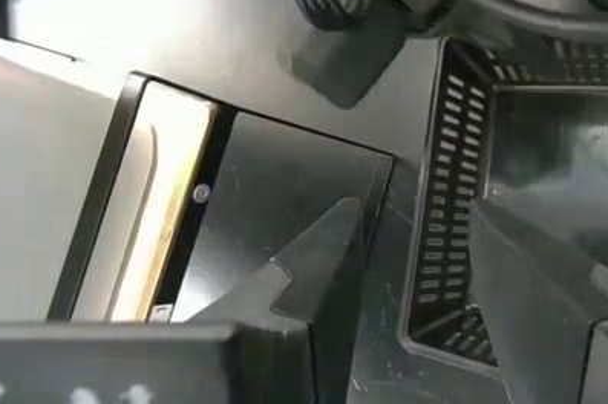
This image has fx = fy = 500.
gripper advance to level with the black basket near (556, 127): 153 mm
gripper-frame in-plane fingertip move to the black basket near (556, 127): right: 88 mm / down: 32 mm
